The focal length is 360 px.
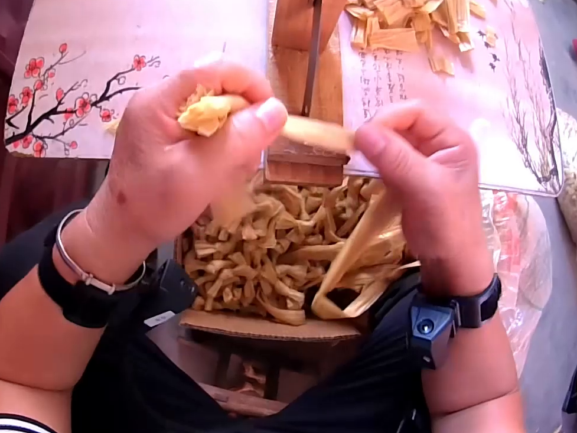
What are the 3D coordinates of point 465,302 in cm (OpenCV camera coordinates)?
(13.6, 6.4, 24.6)

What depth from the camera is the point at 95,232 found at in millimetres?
175

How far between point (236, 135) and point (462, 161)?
14.4 centimetres

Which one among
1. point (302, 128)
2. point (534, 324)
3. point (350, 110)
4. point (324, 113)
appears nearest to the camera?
point (302, 128)

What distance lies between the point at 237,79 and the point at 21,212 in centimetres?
41.0

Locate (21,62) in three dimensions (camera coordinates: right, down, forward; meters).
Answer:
(-0.236, -0.142, 0.241)

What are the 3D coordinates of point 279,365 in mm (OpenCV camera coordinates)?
(-11, 326, 751)

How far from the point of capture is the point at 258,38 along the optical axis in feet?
0.93

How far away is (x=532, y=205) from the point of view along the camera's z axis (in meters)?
0.57

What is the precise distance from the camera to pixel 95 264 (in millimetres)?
180

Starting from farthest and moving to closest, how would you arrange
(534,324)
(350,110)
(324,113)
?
(534,324), (350,110), (324,113)

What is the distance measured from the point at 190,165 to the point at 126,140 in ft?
0.13

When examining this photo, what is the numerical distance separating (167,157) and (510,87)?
1.285 feet

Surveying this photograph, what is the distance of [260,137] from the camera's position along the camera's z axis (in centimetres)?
17.0

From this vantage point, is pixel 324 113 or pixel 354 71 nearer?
pixel 324 113

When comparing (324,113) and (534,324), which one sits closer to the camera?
(324,113)

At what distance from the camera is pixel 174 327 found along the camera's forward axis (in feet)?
2.32

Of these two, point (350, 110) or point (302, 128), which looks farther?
point (350, 110)

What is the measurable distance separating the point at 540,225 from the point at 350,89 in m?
0.53

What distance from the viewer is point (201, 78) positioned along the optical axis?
0.16m

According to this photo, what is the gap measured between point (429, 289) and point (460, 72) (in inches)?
9.04

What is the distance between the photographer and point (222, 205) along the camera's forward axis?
19.7 centimetres

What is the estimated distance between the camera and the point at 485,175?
330mm
